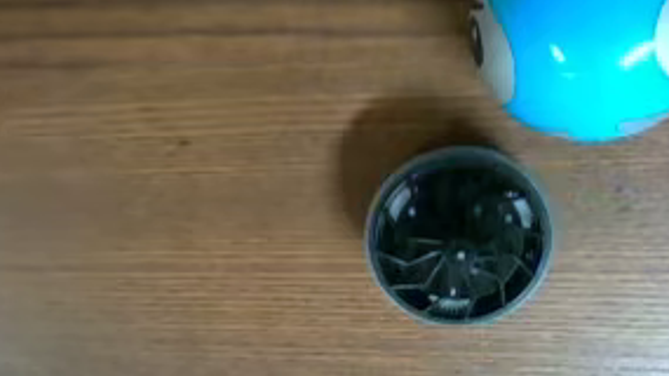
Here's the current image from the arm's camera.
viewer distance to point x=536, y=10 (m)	0.181
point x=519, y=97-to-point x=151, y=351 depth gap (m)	0.067
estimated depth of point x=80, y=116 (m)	0.247
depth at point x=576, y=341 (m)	0.247
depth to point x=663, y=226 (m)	0.239
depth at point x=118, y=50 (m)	0.243
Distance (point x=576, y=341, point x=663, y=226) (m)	0.044
